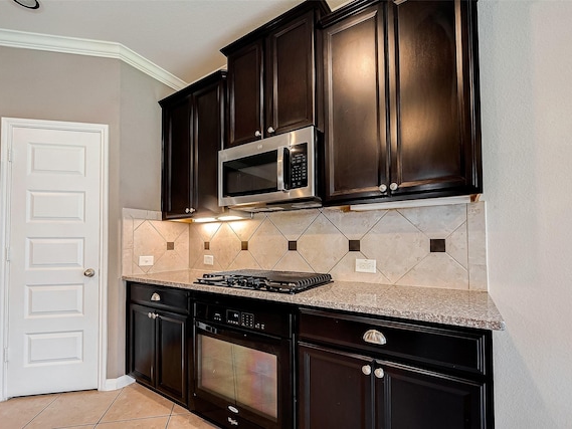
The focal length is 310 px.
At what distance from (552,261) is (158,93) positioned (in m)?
3.10

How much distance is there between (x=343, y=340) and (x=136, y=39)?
103 inches

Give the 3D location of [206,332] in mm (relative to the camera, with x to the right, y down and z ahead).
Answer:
(-505, 745, 1926)

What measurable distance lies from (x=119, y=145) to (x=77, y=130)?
314mm

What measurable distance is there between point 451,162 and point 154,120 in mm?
2484

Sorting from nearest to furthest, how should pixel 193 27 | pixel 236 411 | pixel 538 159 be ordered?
pixel 538 159 < pixel 236 411 < pixel 193 27

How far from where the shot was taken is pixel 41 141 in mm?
2308

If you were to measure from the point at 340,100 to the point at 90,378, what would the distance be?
2709 millimetres

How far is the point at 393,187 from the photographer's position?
5.18 ft

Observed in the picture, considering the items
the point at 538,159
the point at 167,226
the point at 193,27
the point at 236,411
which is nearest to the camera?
the point at 538,159

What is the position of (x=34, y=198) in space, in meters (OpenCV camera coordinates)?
(-1.92, -0.12, 2.28)

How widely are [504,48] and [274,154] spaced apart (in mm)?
1294

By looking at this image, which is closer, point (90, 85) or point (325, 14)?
point (325, 14)

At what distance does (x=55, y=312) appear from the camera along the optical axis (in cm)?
229

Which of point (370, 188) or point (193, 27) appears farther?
point (193, 27)

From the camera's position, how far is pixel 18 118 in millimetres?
2283

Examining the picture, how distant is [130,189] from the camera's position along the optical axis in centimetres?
256

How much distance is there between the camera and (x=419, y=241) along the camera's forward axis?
1.80 meters

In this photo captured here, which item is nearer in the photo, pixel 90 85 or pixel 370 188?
pixel 370 188

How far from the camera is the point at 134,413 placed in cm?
203

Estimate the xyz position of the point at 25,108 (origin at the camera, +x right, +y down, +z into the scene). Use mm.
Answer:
(-2027, -830, 2315)

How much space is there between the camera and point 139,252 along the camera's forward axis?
2604 millimetres

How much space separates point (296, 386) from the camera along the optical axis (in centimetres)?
154
